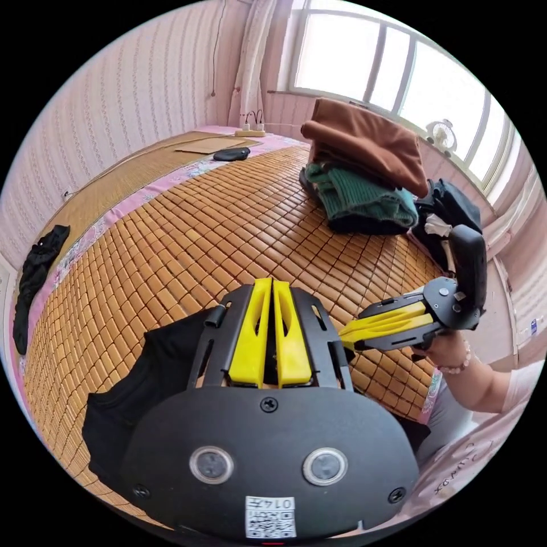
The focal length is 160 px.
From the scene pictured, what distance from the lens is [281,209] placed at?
465mm

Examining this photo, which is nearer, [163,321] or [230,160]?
[163,321]

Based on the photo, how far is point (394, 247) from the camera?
446 millimetres

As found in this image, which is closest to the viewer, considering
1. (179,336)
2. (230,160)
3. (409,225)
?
(179,336)

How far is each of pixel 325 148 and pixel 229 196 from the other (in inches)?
12.95

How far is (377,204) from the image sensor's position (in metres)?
0.35

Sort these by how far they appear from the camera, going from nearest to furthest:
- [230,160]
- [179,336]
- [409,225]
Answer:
[179,336]
[409,225]
[230,160]

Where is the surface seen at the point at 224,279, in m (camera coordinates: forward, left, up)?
(0.326, 0.107, -0.002)

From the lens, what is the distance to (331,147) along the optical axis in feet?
1.01

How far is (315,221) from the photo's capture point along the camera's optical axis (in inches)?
17.85

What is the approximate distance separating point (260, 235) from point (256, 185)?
0.27 meters

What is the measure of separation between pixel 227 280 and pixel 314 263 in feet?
0.66

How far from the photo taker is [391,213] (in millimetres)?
336

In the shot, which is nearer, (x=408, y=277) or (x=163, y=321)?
(x=163, y=321)

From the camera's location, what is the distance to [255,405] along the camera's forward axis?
0.04 m

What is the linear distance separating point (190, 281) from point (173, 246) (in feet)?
0.41

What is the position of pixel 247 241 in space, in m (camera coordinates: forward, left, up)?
(0.386, 0.070, 0.092)

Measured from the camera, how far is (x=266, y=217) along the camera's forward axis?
0.44m

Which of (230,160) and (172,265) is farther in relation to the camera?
(230,160)

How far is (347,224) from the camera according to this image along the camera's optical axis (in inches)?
16.47

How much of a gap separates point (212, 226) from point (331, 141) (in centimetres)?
37.5

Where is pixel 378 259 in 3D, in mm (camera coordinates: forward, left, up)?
(404, -294, 55)

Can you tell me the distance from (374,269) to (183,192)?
26.69 inches
